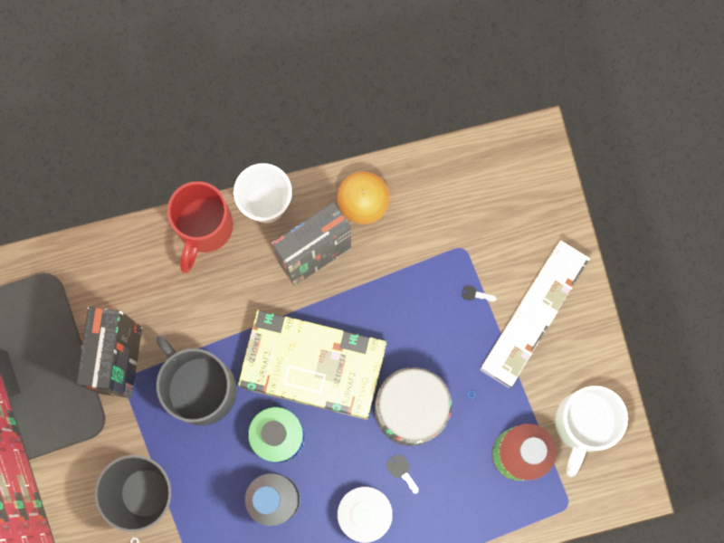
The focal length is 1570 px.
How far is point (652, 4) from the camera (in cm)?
275.2
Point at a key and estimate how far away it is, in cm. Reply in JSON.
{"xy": [474, 294], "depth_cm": 199.1}
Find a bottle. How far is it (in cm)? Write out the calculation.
Position in the image: (365, 514)
Edges: (346, 495), (384, 533)
Span in the image = √((384 - 346)² + (533 - 495)²) = 54 px
Physical span ≈ 6.4 cm
Depth = focal length × physical span / span in the image = 1570 × 6.4 / 54 = 186.1 cm
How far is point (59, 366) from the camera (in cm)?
196.9
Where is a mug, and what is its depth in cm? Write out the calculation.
Position in the image: (590, 423)
Edges: (564, 441), (619, 398)
Span in the image = √((619 - 564)² + (441 - 398)²) = 70 px
Physical span ≈ 8.5 cm
Depth = focal length × physical span / span in the image = 1570 × 8.5 / 70 = 190.6 cm
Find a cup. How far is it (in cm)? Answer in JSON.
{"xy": [262, 193], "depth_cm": 200.7}
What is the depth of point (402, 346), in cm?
198.4
